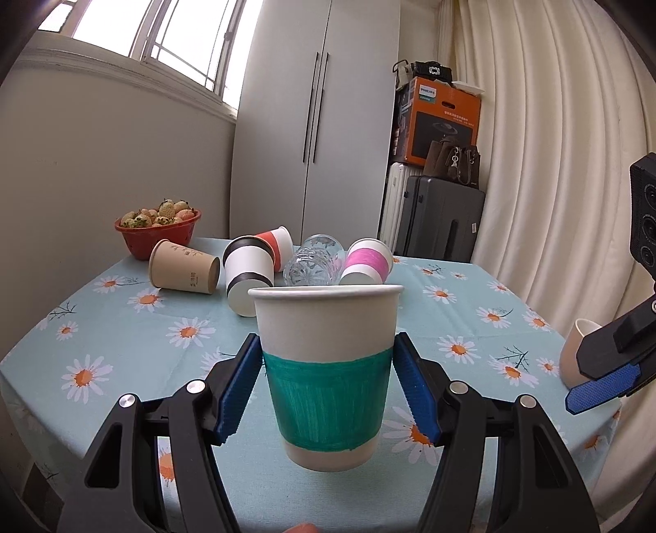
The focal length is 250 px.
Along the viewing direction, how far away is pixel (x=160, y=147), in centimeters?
approximately 73.0 centimeters
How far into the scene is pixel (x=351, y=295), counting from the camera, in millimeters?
approximately 89 millimeters
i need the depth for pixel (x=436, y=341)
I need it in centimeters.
approximately 27.6 centimeters
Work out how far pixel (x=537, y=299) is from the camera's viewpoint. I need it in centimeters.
approximately 75.4 centimeters
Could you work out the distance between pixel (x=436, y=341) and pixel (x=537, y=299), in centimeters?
approximately 84.6 centimeters
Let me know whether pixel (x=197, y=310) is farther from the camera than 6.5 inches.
yes
